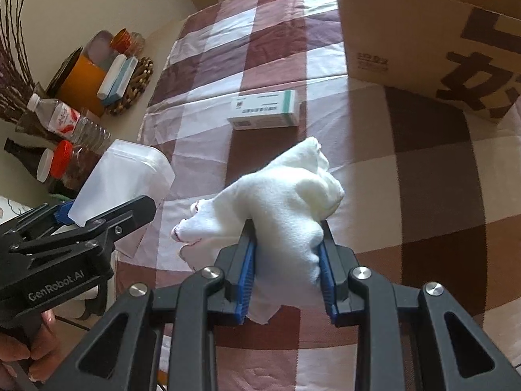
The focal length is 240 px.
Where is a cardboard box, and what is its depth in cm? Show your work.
Pixel: (271, 108)
Opposite edges: (261, 93), (264, 127)
Size in the image = √((264 - 261)² + (127 - 93)²) = 34 px
Real size ≈ 4.6 cm
Depth = focal length · real size / size in the image = 240 · 4.6 / 34 = 32.5 cm
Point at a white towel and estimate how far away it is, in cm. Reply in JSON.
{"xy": [286, 198], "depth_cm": 9.7}
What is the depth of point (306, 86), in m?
0.335
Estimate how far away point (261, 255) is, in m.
0.099
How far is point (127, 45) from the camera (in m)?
0.528
